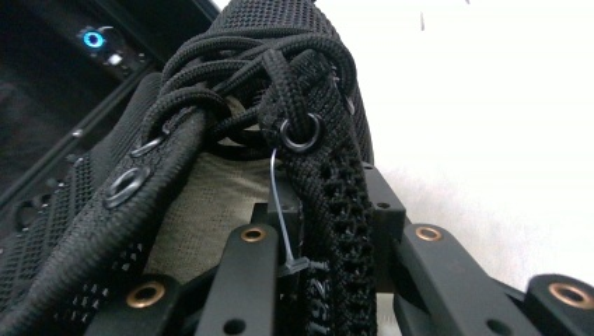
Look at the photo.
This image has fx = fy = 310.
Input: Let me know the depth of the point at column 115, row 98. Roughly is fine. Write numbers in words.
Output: one thousand two hundred five millimetres
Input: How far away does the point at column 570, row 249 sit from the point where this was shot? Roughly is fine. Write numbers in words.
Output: two hundred sixty-five millimetres
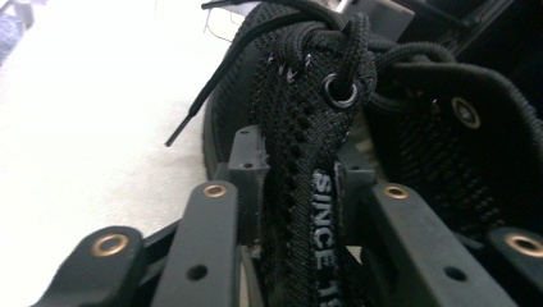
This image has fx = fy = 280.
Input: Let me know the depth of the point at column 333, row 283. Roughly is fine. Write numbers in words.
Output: eighty-three millimetres
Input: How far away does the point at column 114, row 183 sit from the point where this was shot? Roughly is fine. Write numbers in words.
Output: three hundred thirty-one millimetres
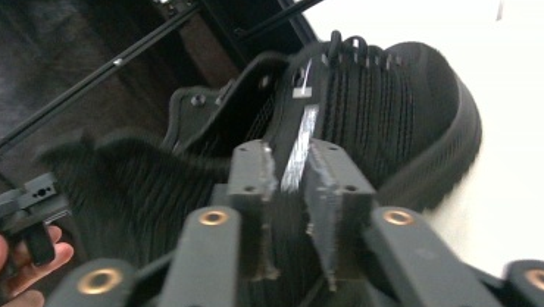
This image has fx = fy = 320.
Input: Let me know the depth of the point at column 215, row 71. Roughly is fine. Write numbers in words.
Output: one thousand four hundred eighty-four millimetres
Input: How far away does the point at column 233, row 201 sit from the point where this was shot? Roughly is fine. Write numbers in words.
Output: seventy-nine millimetres
